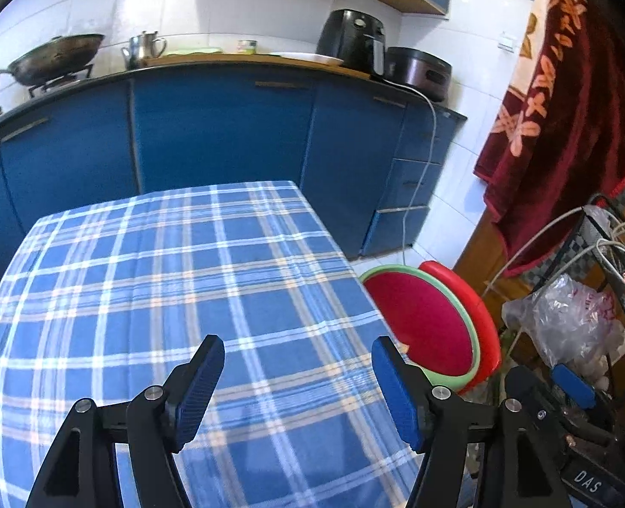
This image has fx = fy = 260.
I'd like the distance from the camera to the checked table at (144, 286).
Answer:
I'd say 10.1 inches.
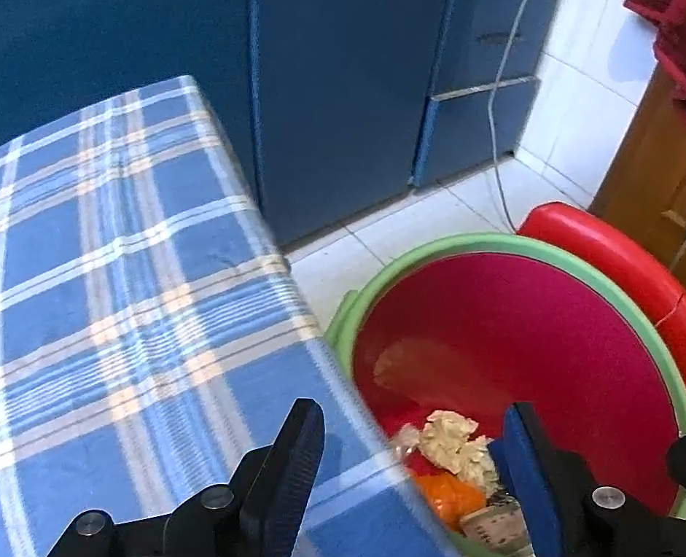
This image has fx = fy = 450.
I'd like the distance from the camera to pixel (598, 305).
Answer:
I'd say 11.8 inches.
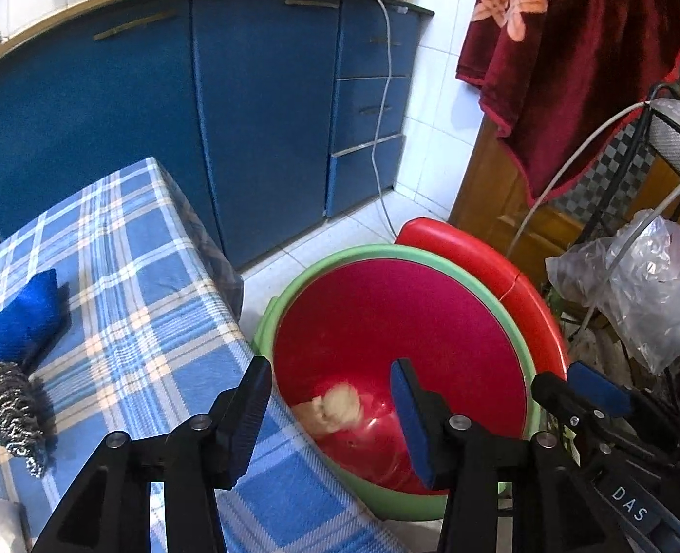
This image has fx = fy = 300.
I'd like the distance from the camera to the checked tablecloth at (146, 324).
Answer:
I'd say 5.9 inches.
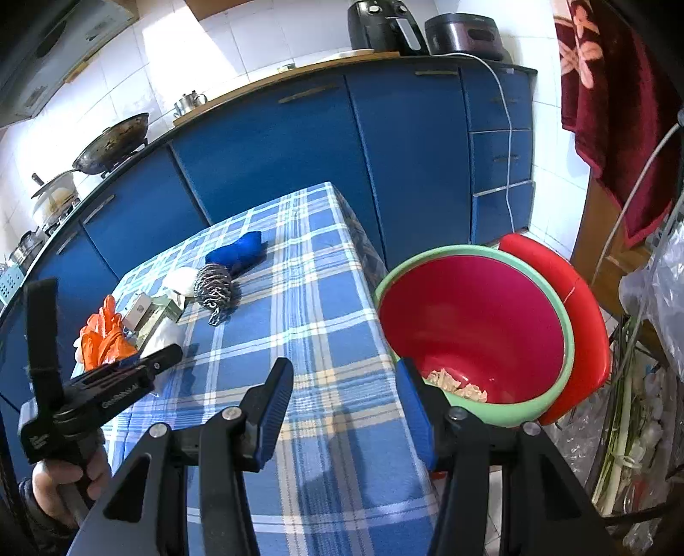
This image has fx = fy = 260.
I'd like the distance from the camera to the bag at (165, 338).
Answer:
I'd say 8.7 inches.
